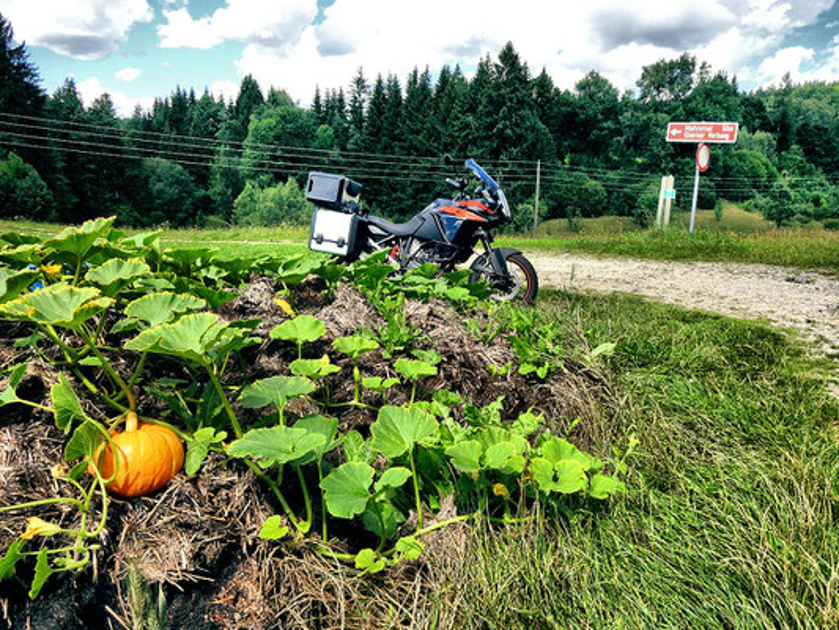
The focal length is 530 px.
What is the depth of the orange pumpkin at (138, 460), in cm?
117.0
